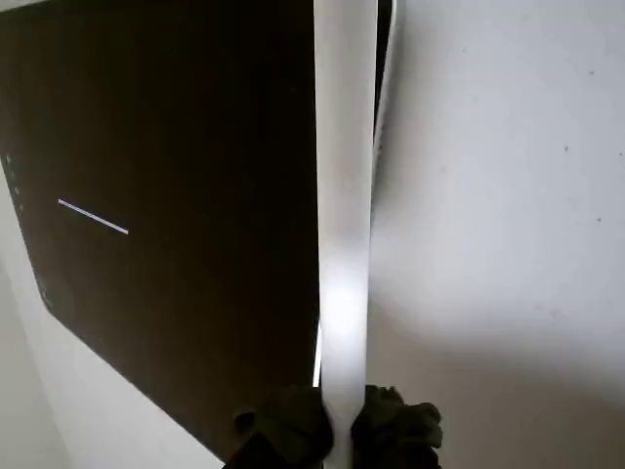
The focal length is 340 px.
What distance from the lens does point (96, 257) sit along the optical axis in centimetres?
22.0

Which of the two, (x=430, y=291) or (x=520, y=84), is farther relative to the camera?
(x=430, y=291)

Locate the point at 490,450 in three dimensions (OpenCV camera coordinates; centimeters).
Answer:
(7.6, 7.2, 12.6)

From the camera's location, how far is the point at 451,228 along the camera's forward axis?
0.106 m

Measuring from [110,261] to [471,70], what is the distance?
0.203 meters

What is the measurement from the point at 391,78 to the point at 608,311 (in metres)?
0.088

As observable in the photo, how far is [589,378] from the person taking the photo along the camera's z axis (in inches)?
3.86

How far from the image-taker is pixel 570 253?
0.091 metres

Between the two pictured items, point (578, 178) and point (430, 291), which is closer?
point (578, 178)

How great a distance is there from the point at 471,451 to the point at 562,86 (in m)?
0.126

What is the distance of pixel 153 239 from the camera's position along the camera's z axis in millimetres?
171

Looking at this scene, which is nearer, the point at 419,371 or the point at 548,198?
the point at 548,198

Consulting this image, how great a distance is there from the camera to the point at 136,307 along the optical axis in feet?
0.690

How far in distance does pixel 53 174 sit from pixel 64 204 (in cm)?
2.0

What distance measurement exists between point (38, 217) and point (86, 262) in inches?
2.62

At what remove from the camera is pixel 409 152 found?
0.106 m

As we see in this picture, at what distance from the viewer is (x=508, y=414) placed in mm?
117

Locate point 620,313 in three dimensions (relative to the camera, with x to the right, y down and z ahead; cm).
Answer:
(8.9, 1.5, 8.8)

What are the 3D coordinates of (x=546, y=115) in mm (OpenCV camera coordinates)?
(65, -35, 84)

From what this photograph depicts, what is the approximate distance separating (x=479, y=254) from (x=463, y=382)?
5.0 centimetres

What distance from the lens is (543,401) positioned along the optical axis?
0.108 m
